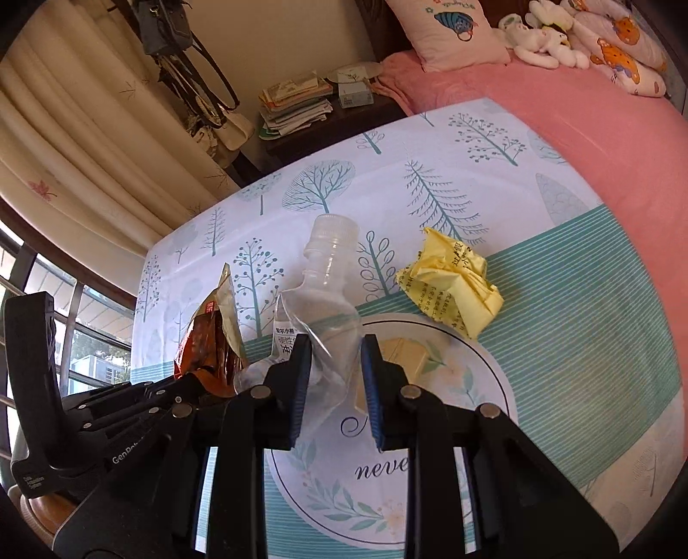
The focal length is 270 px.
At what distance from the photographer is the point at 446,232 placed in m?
0.223

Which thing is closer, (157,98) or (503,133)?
(503,133)

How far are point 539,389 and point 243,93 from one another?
47.22 inches

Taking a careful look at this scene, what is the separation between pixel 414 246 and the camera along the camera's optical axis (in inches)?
8.97

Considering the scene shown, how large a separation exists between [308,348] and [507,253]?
183 mm

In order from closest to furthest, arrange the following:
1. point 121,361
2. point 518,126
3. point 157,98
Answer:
point 518,126
point 157,98
point 121,361

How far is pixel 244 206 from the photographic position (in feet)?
1.149

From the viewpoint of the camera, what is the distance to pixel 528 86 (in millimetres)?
469

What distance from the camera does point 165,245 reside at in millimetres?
393

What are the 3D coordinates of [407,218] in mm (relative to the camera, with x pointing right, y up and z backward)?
(67, 49, -245)

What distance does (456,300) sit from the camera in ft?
0.533

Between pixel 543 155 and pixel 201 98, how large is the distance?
0.857m

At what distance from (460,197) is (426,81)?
0.616m

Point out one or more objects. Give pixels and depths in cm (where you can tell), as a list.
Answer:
- pillow (447, 34)
- small pale yellow block (404, 354): 16.4 cm
- clear plastic bottle (325, 280)
- pink bedspread (559, 112)
- crumpled yellow wrapper (452, 288): 16.4 cm
- round printed motif (473, 387): 15.6 cm

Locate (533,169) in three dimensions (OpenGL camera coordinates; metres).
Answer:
(0.218, 0.111, -0.217)

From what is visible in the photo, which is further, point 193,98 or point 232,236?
point 193,98

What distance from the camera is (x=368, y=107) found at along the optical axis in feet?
2.311

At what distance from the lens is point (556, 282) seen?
163mm
